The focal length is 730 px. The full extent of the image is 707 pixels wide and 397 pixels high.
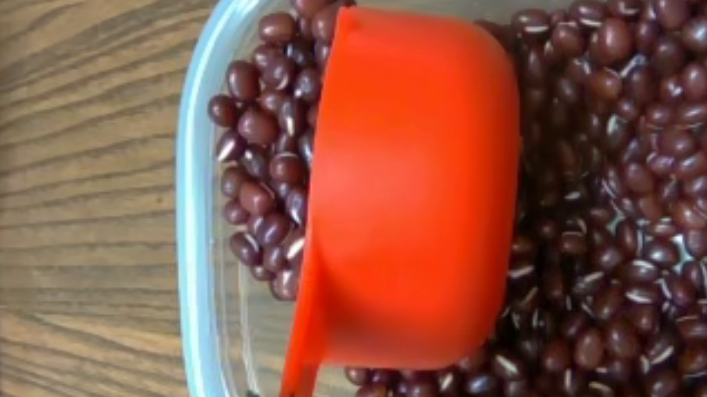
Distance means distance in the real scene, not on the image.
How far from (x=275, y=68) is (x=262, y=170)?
2.0 cm

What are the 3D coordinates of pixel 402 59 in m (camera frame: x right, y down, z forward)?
(0.007, -0.022, 0.114)

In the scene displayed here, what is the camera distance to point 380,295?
4.43 inches

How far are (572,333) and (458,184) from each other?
0.058 meters

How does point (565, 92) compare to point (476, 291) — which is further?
point (565, 92)

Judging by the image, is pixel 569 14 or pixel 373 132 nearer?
pixel 373 132

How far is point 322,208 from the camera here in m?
0.109

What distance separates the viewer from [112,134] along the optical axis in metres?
0.254

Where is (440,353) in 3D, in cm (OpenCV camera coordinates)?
(1.4, 2.5, 12.1)

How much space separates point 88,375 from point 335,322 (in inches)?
7.18

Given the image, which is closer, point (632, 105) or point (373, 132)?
point (373, 132)

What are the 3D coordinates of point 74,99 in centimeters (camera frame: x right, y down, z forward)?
(-10.5, -3.7, 26.5)

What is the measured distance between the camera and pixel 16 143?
283mm

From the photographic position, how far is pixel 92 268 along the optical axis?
26.1 centimetres

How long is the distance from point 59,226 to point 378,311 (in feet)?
0.641

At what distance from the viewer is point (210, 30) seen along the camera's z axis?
0.131 meters

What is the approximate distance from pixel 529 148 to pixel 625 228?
2.5 centimetres

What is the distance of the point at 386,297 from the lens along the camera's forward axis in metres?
0.113

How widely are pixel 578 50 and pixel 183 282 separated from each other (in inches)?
3.45

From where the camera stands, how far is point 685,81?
136 millimetres

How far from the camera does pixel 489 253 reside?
11.5cm
